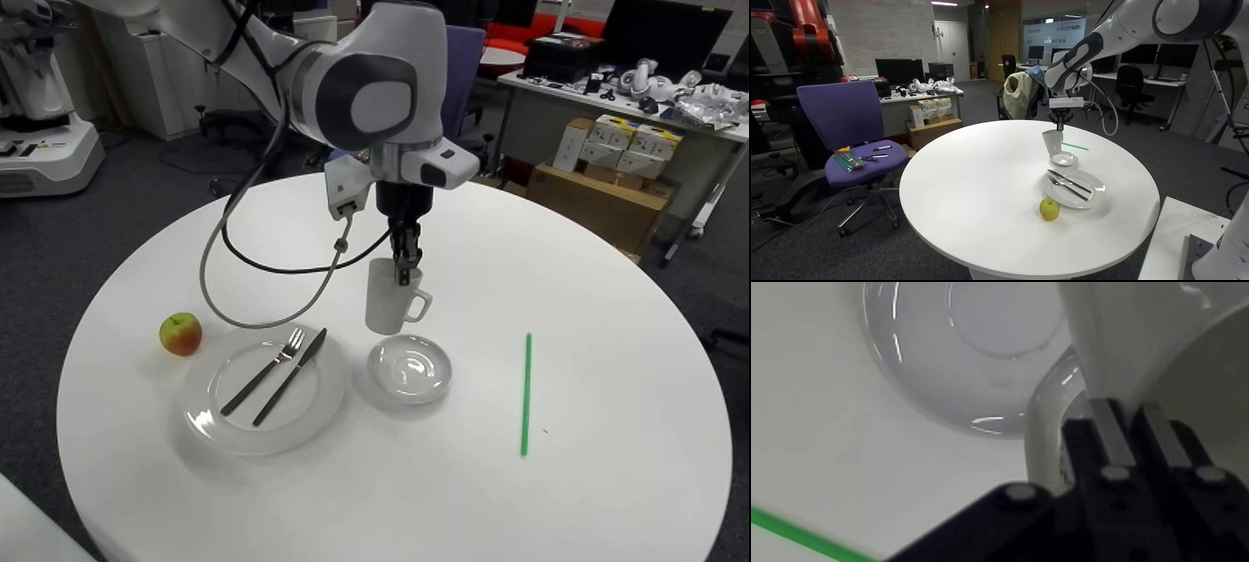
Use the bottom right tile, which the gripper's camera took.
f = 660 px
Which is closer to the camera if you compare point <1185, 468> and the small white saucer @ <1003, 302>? point <1185, 468>
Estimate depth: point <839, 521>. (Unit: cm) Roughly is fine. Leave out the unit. 41
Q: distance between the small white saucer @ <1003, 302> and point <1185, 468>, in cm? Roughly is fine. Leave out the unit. 22
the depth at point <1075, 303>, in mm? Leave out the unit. 212
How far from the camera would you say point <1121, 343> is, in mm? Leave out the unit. 170
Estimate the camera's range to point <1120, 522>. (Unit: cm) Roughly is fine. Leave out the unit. 11
